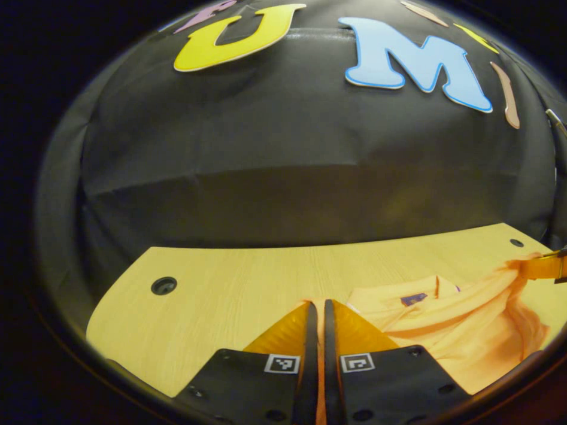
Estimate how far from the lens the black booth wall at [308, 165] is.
32.1 cm.
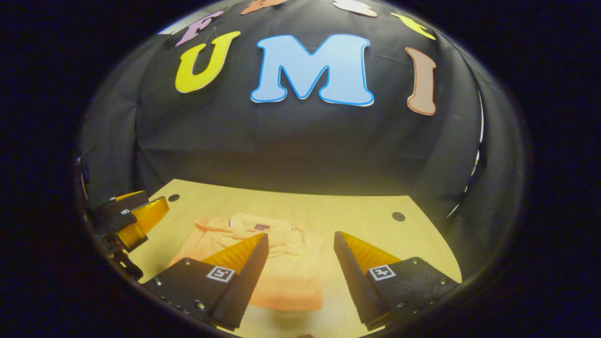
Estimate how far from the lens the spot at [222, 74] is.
33.5 cm.
